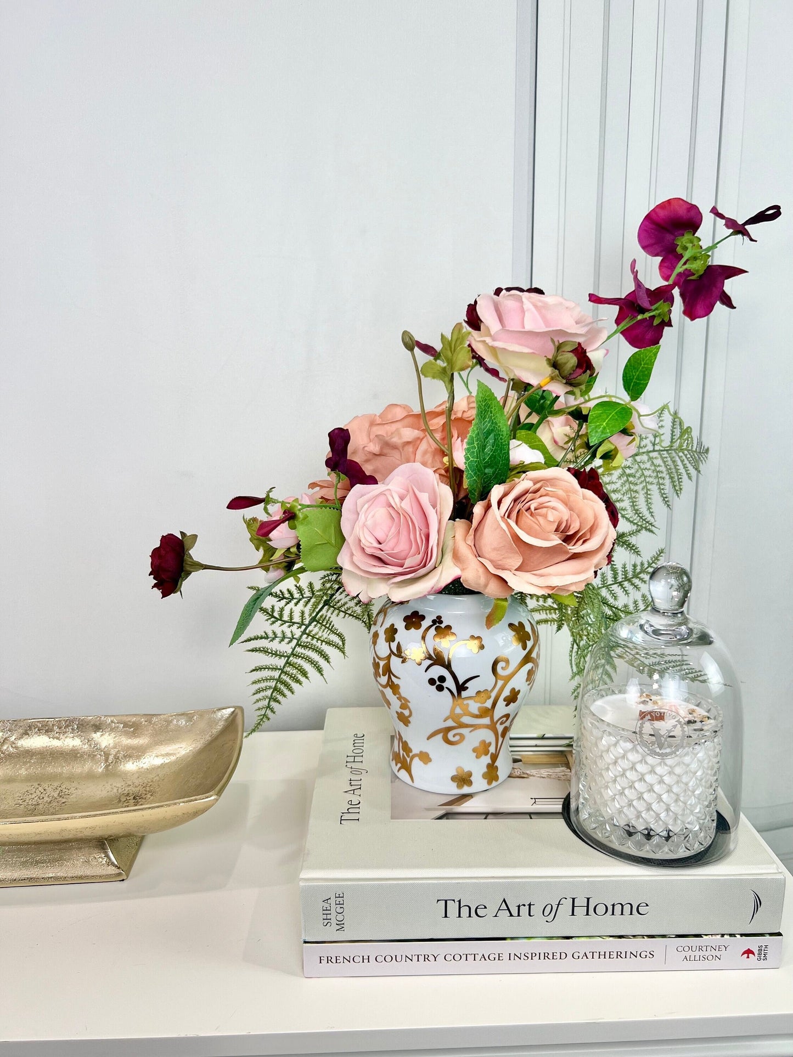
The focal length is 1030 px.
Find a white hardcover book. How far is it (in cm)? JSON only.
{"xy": [544, 955], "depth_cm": 56.7}
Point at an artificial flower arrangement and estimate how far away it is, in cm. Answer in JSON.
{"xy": [485, 477], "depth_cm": 57.6}
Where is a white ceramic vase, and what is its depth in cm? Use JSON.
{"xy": [453, 687], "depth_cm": 61.9}
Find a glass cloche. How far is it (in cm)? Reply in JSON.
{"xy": [658, 737], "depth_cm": 58.5}
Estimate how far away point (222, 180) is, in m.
0.758
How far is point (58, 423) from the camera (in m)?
0.791
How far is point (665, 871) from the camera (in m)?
0.567
